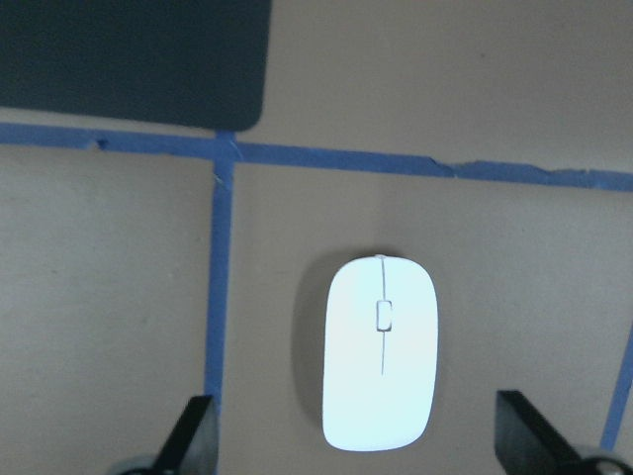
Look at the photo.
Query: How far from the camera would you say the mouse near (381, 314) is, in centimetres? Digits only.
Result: 22.6
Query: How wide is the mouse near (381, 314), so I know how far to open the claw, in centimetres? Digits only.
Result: 5.7
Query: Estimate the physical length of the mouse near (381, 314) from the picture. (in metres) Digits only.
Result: 0.105
